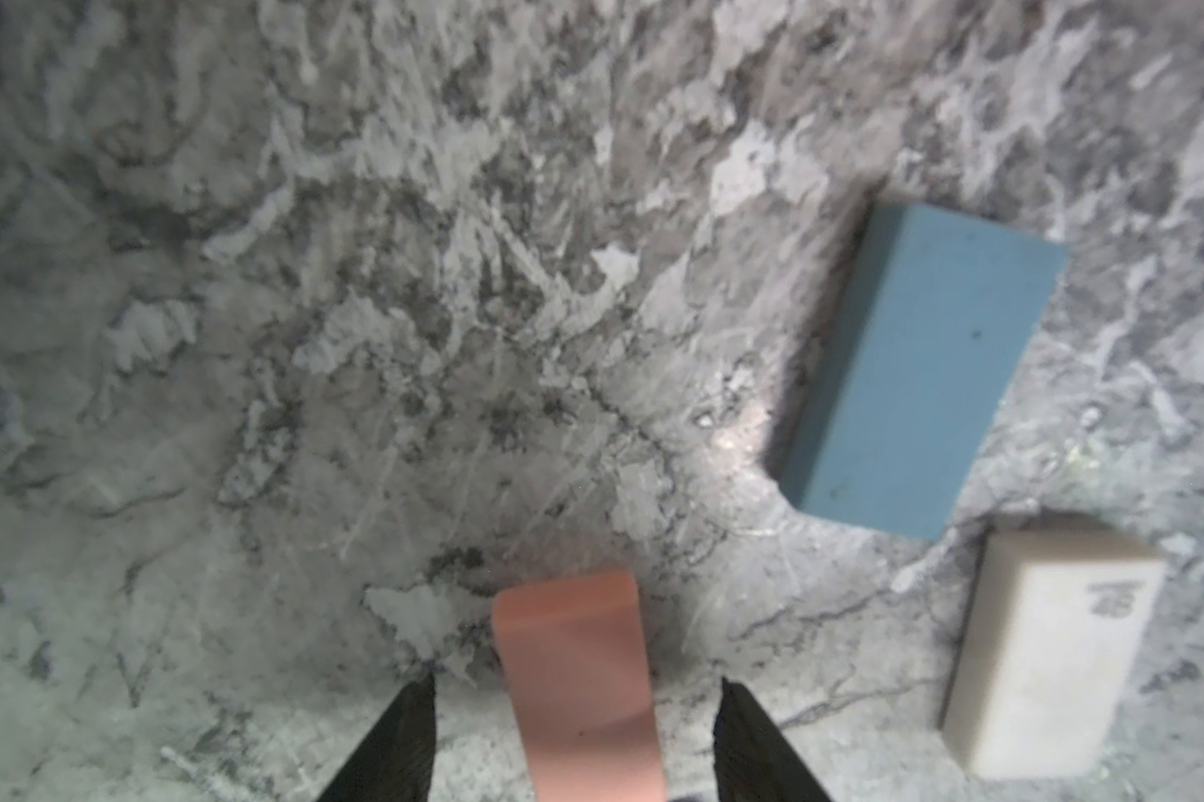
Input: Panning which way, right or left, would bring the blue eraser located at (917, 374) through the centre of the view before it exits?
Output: right
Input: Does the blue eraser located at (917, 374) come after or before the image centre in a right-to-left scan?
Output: before
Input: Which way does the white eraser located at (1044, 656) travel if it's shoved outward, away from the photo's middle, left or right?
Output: right
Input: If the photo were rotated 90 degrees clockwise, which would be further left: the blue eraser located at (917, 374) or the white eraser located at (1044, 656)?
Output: the white eraser
